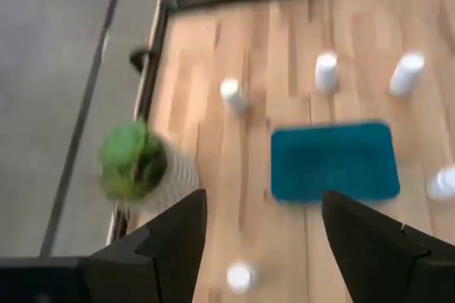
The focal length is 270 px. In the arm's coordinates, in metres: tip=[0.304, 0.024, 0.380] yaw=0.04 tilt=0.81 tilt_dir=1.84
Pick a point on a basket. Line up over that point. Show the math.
Basket: at (335, 162)
Spot straight below the gripper: (301, 261)
Error right in the image ≈ 0.076 m
Error up in the image ≈ 0.164 m
Image right, in the arm's axes = (cos(yaw), sin(yaw)) = (cos(0.04), sin(0.04)) = (0.999, 0.040)
Image up, in the arm's axes = (-sin(yaw), cos(yaw)) = (-0.040, 0.999)
Move = error right * image right + error up * image up = 0.076 * (0.999, 0.040) + 0.164 * (-0.040, 0.999) = (0.069, 0.167) m
Goal = tip + move = (0.304, 0.024) + (0.069, 0.167) = (0.373, 0.191) m
Length of the move = sqrt(0.069^2 + 0.167^2) = 0.181 m
Lined up to begin with (within 0.02 m)? 0.181 >= 0.02, so no
